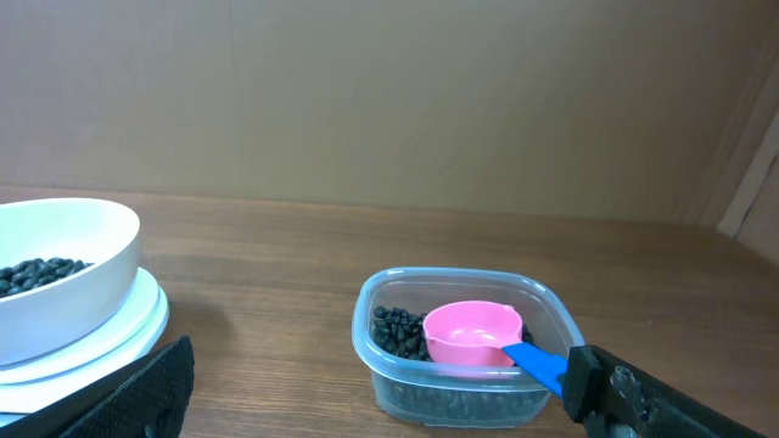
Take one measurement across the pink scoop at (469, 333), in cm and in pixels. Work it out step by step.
Real size ≈ 6.9 cm
Edge pixels: (425, 333), (520, 333)
Size in the image = 520 − 425 = 95 px
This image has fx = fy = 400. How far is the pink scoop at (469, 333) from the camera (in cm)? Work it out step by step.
Distance = focal length × real size / size in the image = 400 × 6.9 / 95 = 29.1 cm
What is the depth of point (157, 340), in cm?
34.6
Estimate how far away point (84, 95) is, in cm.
57.2
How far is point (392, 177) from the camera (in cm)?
61.8
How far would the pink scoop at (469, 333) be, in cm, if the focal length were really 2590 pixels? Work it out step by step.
Distance = focal length × real size / size in the image = 2590 × 6.9 / 95 = 188.1 cm
